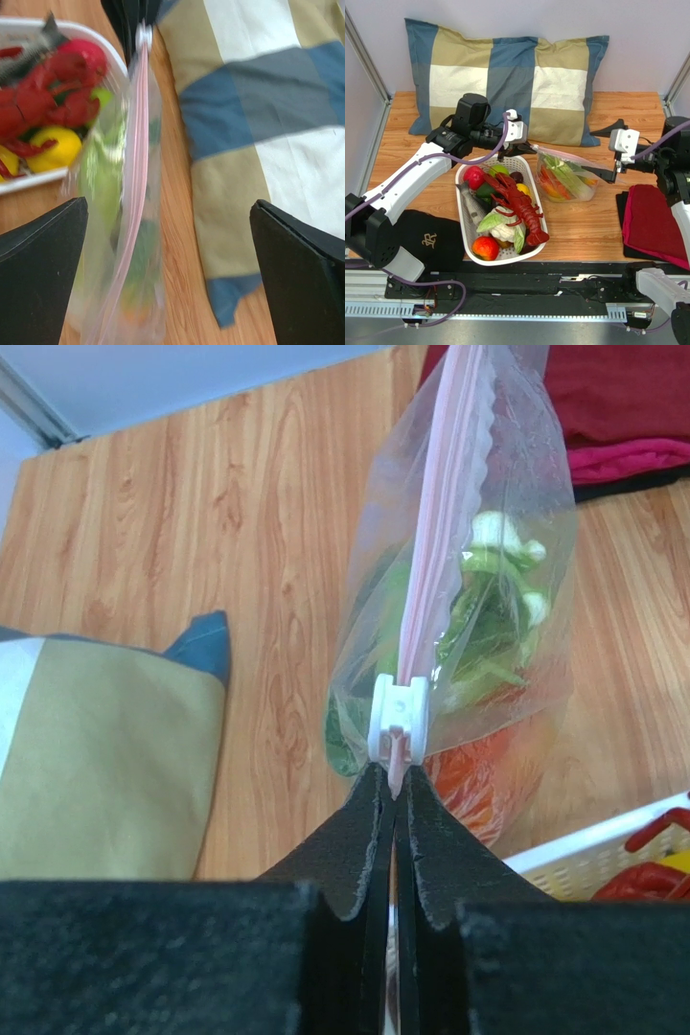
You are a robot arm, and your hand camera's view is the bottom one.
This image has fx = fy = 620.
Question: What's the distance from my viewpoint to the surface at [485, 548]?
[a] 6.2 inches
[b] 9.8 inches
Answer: [a]

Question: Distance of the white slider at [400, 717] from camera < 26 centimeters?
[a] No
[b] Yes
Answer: [b]

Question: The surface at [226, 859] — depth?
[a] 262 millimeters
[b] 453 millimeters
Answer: [b]

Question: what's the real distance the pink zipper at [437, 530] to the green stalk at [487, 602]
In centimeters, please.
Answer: 2.6 centimeters.

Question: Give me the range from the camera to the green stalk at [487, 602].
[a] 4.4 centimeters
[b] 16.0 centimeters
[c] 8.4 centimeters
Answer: [b]

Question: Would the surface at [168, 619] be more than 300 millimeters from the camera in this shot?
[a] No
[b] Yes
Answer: [b]

